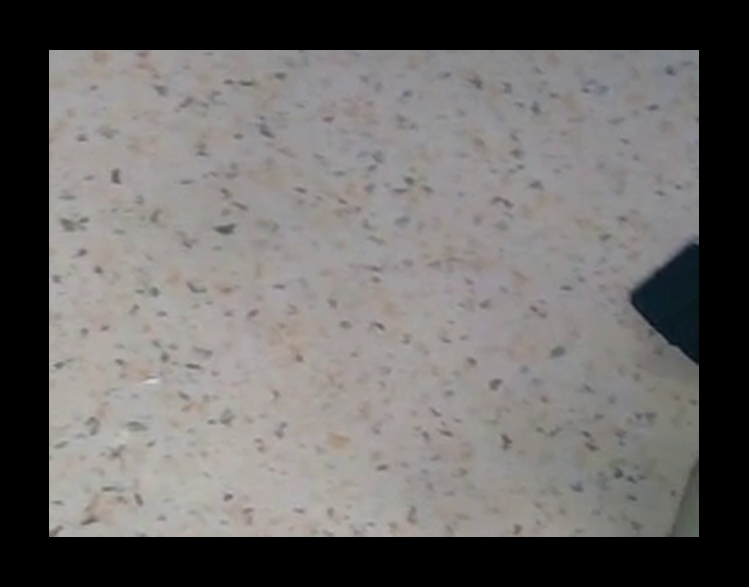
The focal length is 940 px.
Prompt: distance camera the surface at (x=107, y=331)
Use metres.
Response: 0.223

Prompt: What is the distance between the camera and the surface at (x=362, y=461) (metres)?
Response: 0.238

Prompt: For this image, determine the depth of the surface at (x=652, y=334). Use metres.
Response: 0.251

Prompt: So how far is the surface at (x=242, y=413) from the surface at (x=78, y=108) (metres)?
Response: 0.082

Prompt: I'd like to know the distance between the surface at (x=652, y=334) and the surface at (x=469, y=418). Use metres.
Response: 0.055

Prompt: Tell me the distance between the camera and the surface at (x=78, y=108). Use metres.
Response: 0.217

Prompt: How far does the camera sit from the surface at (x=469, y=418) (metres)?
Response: 0.243

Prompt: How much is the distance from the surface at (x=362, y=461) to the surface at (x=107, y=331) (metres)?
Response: 0.070

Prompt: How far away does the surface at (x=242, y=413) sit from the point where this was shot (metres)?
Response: 0.231

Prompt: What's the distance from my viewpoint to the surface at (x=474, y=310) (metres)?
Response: 0.241

